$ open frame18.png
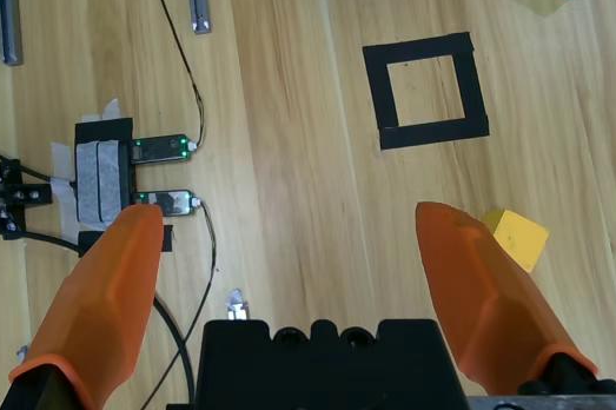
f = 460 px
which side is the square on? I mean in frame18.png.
right

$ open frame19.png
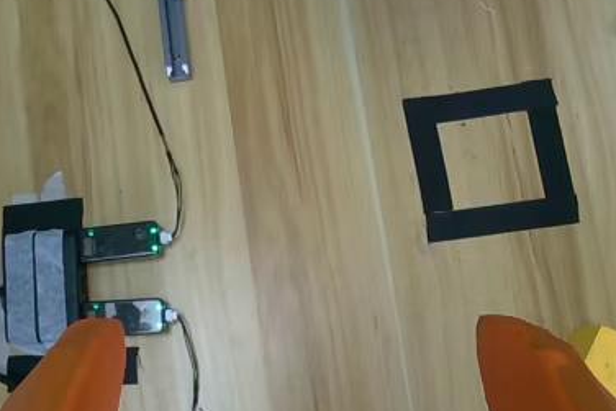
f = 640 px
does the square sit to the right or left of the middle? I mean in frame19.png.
right

